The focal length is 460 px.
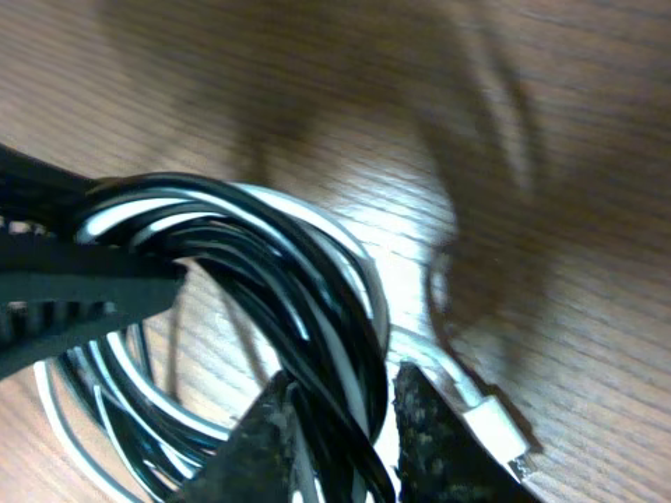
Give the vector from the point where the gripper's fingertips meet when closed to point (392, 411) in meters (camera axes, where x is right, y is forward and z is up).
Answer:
(0.017, 0.041, -0.014)

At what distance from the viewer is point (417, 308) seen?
0.134 metres

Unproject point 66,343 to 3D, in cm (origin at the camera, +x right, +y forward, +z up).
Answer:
(-5.5, 9.3, -1.9)

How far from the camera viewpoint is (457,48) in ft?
0.375

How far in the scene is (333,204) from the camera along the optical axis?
13.8cm

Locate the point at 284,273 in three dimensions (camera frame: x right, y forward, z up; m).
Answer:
(-0.010, 0.093, -0.004)

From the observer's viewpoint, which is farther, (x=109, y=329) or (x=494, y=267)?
(x=494, y=267)

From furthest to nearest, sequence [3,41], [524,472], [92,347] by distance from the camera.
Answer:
[3,41]
[524,472]
[92,347]

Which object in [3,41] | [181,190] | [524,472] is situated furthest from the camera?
[3,41]

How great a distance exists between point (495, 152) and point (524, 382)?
0.207 feet

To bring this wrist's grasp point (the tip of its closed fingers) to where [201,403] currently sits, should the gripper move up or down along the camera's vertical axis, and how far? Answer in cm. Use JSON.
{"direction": "down", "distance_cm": 2.6}

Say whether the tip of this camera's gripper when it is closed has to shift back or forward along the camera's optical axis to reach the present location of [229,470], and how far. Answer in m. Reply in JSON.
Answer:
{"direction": "back", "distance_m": 0.035}

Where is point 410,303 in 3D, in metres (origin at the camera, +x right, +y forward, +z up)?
(0.022, 0.135, -0.015)

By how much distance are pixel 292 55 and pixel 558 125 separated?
0.076m

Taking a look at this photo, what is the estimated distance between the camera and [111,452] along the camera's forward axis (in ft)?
0.700

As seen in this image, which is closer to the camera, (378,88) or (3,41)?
(378,88)

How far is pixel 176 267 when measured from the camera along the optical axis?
0.105 m

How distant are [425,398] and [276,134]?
9.5cm

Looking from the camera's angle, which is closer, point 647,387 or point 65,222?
point 65,222

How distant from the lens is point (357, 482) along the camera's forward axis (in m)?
0.092

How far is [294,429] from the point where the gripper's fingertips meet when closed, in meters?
0.011

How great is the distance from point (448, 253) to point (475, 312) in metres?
0.018

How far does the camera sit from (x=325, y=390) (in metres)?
0.090

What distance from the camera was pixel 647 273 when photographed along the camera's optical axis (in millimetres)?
107

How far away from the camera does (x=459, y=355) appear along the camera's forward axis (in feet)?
0.432

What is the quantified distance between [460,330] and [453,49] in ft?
0.249

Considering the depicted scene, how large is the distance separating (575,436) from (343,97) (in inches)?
4.49
